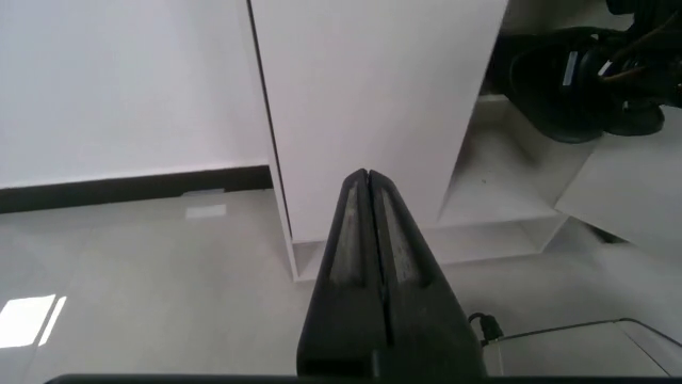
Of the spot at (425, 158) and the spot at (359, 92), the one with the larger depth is the spot at (425, 158).
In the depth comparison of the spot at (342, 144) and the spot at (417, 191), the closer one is the spot at (342, 144).
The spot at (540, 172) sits 51 centimeters from the camera.
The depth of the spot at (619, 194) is 43 centimeters.
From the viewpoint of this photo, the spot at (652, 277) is 56 centimeters away.
